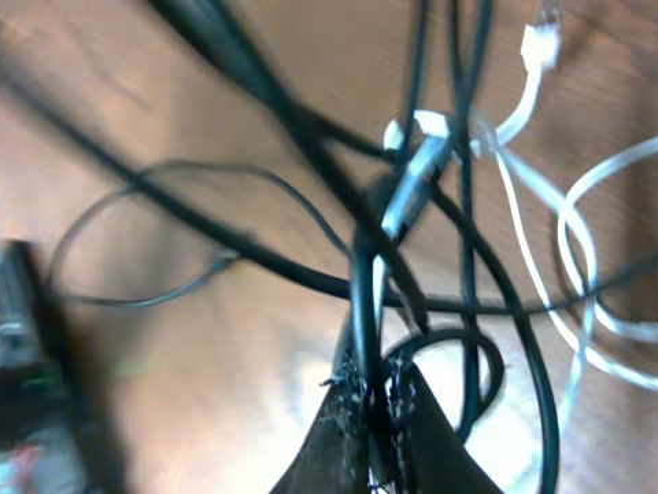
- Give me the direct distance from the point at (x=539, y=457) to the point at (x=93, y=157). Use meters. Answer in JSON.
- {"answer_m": 0.467}
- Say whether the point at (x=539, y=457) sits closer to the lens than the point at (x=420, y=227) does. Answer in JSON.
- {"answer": true}
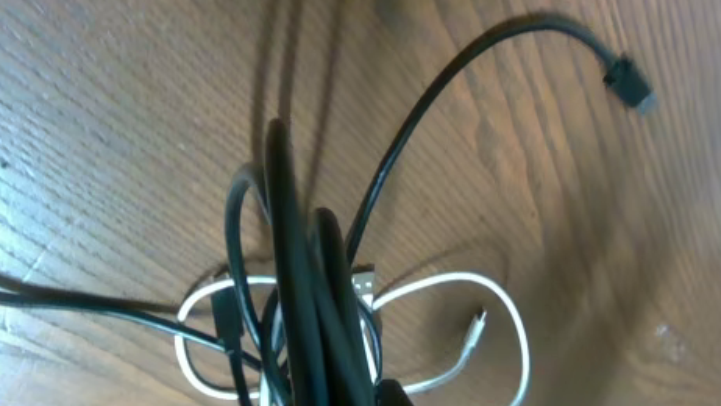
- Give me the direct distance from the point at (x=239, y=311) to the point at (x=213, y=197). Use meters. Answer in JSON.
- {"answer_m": 0.054}
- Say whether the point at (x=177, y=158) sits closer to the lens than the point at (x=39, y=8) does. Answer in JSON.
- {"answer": false}
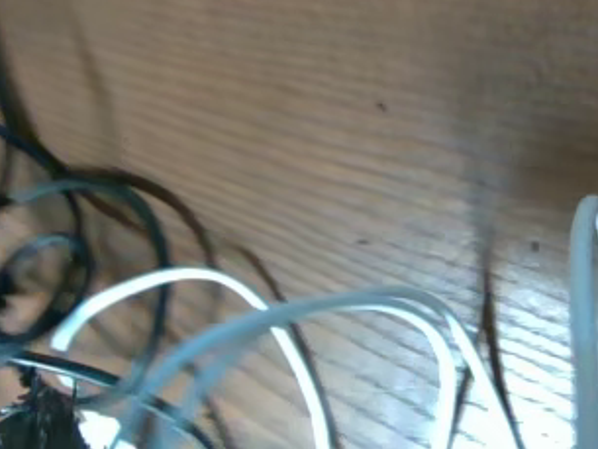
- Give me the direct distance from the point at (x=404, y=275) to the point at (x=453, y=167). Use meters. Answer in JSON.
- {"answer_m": 0.031}
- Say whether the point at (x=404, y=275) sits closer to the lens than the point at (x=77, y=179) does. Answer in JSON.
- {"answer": true}
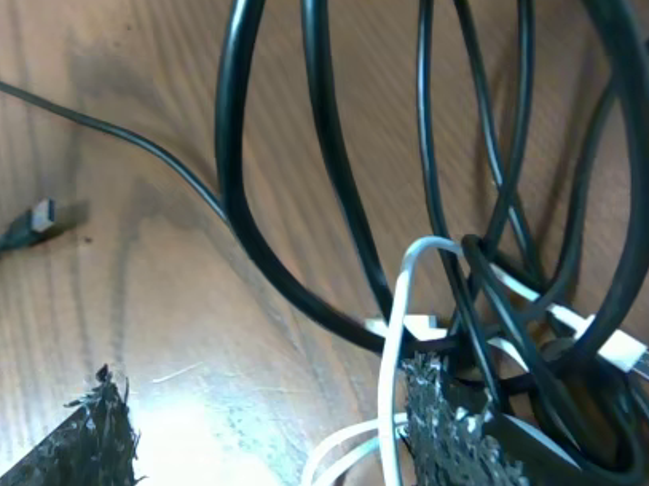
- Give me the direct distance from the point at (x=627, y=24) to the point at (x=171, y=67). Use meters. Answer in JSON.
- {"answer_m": 0.224}
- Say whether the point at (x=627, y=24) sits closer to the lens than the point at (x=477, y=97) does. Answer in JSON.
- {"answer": true}
